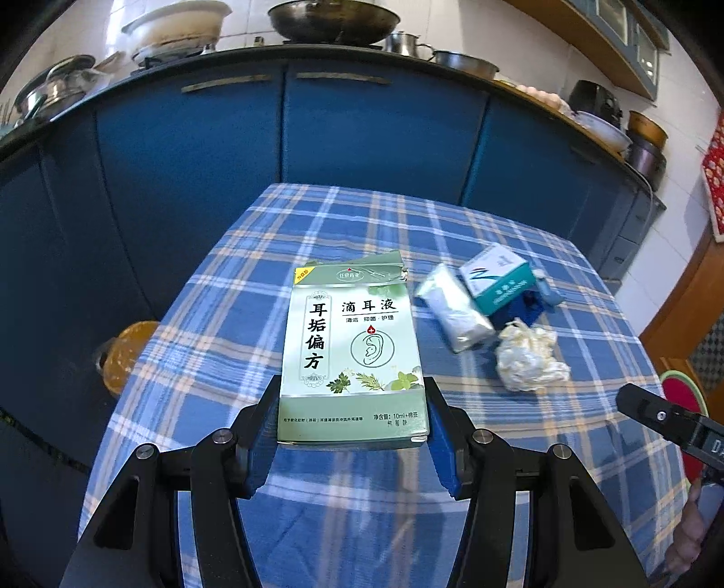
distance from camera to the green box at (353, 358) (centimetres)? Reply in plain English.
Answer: The picture puts the green box at (353, 358) at a depth of 11.0 cm.
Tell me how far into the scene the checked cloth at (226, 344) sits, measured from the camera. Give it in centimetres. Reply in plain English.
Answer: The scene depth at the checked cloth at (226, 344) is 19.1 cm.
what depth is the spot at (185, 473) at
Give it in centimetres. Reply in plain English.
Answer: From the viewpoint of this photo, the spot at (185, 473) is 6.1 cm away.
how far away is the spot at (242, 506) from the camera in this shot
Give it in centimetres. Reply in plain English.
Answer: The spot at (242, 506) has a depth from the camera of 11.5 cm.
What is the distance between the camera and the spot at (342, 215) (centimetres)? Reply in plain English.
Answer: The picture puts the spot at (342, 215) at a depth of 34.8 cm.
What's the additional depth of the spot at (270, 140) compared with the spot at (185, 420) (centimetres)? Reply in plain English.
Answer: With the spot at (185, 420) set to zero depth, the spot at (270, 140) sits at 25.6 cm.
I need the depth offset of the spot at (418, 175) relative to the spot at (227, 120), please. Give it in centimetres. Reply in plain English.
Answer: The range offset of the spot at (418, 175) beyond the spot at (227, 120) is 15.0 cm.
